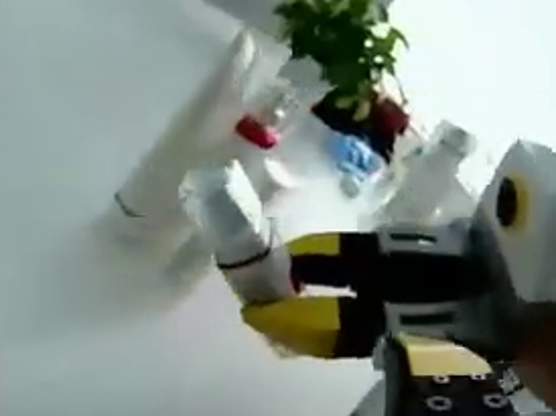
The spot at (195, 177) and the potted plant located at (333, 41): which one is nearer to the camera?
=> spot at (195, 177)
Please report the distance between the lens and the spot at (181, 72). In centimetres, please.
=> 67.6
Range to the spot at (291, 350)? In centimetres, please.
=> 21.0
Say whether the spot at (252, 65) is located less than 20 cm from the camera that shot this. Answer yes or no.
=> No.
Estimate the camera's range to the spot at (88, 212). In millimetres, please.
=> 312
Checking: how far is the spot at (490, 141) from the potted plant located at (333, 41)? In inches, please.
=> 61.6
